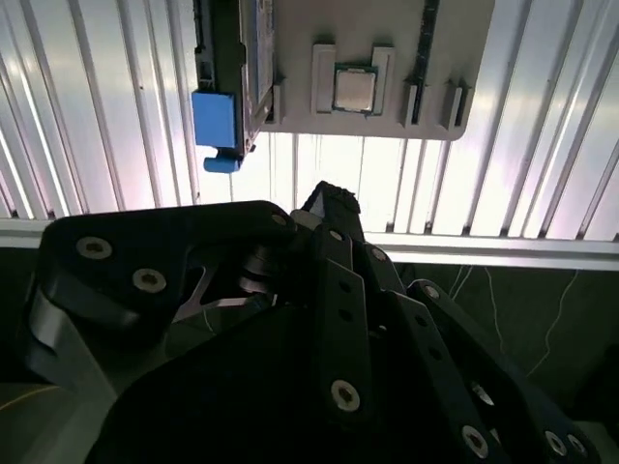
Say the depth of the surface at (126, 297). 0.067m
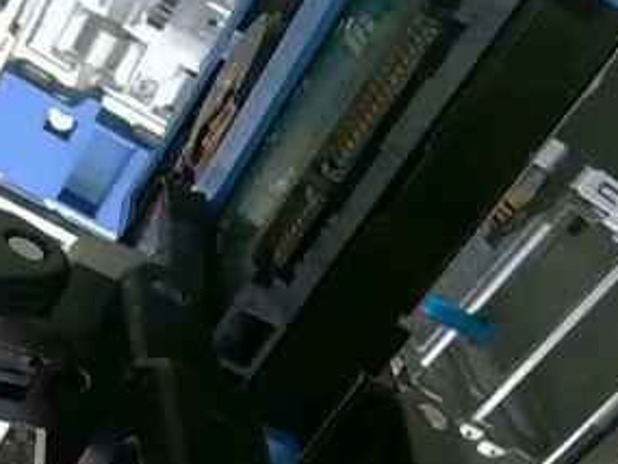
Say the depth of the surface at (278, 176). 0.137m
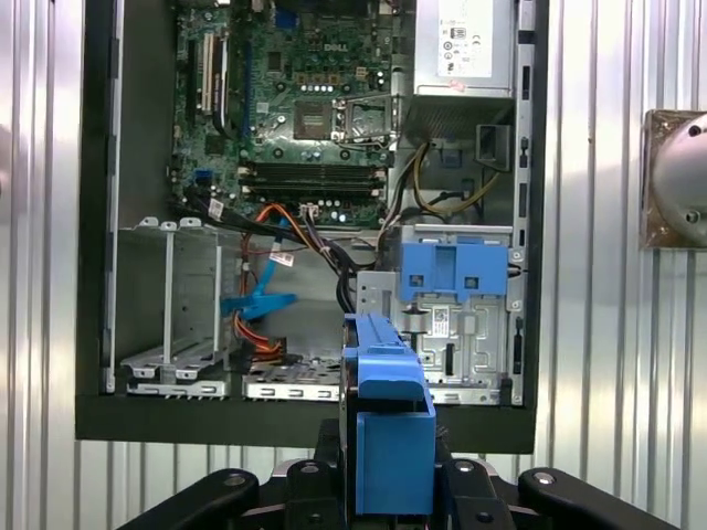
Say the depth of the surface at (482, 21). 0.349m
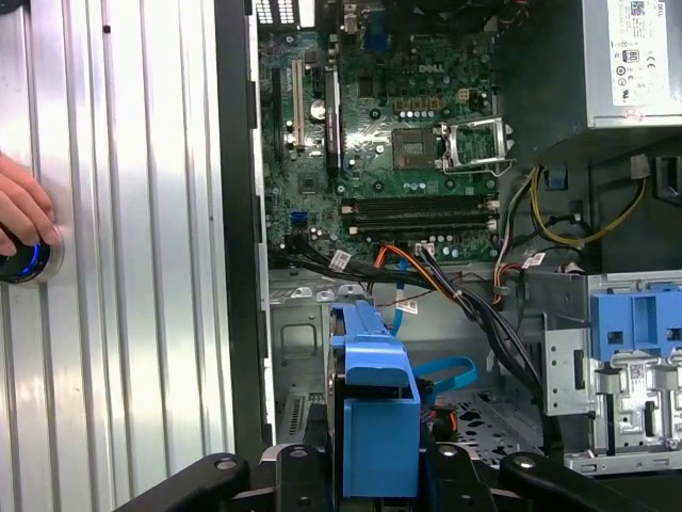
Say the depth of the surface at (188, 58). 0.447m
